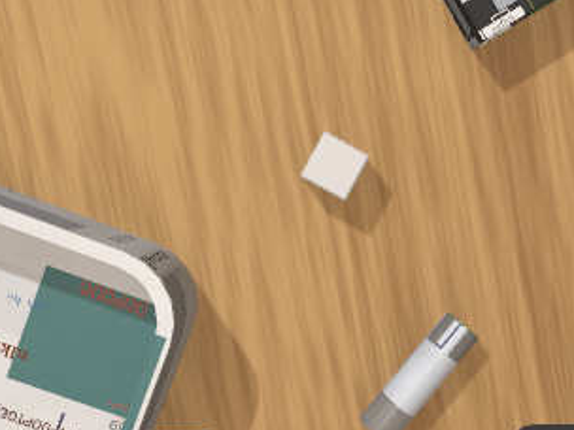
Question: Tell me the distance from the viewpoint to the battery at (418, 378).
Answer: 35.4 centimeters

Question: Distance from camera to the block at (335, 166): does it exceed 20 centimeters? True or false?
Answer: true

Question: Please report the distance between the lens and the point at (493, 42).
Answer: 36.8 centimeters

